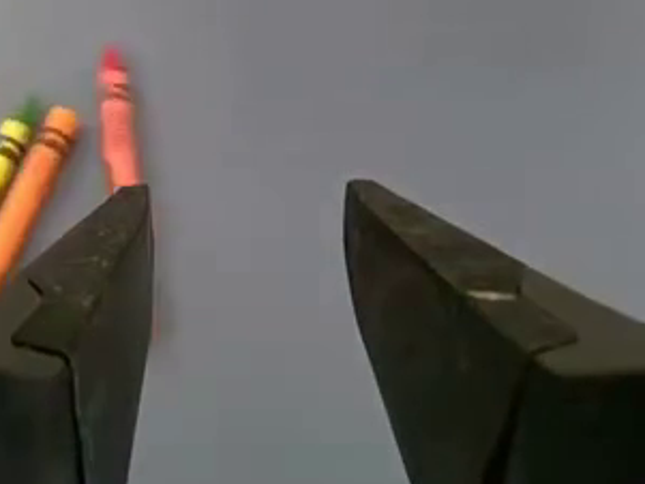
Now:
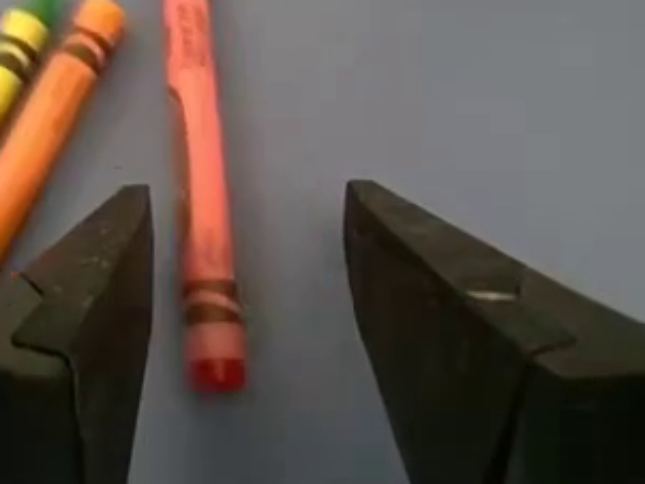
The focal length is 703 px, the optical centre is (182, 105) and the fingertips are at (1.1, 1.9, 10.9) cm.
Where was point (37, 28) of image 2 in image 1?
[23, 129]
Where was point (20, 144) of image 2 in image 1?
[16, 203]
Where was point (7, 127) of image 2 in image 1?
[7, 193]
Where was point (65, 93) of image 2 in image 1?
[43, 170]
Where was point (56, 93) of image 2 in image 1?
[37, 170]
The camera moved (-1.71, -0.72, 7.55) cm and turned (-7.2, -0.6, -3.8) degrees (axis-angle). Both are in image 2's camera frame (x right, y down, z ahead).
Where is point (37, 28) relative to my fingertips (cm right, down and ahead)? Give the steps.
Same point in image 1: (23, 129)
Lens distortion: small
With the camera's turn undone = (23, 129) rotated by (7.2, 0.6, 3.8) degrees = (32, 30)
Disparity in x = 32 - 37 = -5 px, too small to triangulate
Estimated depth ≈ 13.1 cm
Right of the camera = (x - centre x) * depth / focal length = (37 - 182) * 13.1 / 703 = -2.7 cm
Down from the camera = (y - centre y) * depth / focal length = (28 - 105) * 13.1 / 703 = -1.4 cm
Offset = (right, down, depth) - fingertips = (-2.7, -1.4, 13.1) - (1.1, 1.9, 10.9) = (-3.8, -3.3, 2.2) cm
Would the fingertips close on that exact spot? no
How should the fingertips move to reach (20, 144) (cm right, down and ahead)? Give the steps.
Same point in image 1: (16, 203)
Lens distortion: small
With the camera's turn undone = (16, 203) rotated by (7.2, 0.6, 3.8) degrees = (22, 103)
Disparity in y = 103 - 144 = -41 px
Pixels from centre = 103 - 105 = -2 px
Depth = (focal length * move down - pixels from centre * move ahead) / disparity = (703 * (-0.72) - (-2) * 7.55) / (-41) = (-506.16 - (-15.1)) / (-41) = -491.06 / (-41) = 12.0 cm
Right of the camera = (x - centre x) * depth / focal length = (20 - 182) * 12.0 / 703 = -2.8 cm
Down from the camera = (y - centre y) * depth / focal length = (144 - 105) * 12.0 / 703 = 0.7 cm
Offset = (right, down, depth) - fingertips = (-2.8, 0.7, 12.0) - (1.1, 1.9, 10.9) = (-3.9, -1.2, 1.1) cm
Would the fingertips close on that exact spot? maybe
